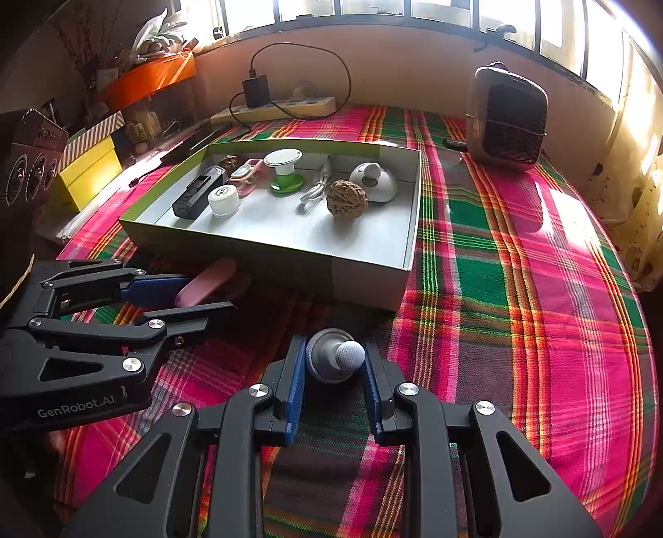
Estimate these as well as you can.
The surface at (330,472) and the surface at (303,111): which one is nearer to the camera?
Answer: the surface at (330,472)
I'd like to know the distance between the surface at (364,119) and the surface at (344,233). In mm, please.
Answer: 310 mm
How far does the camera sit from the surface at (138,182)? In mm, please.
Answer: 296 mm
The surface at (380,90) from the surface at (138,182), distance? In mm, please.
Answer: 492 mm
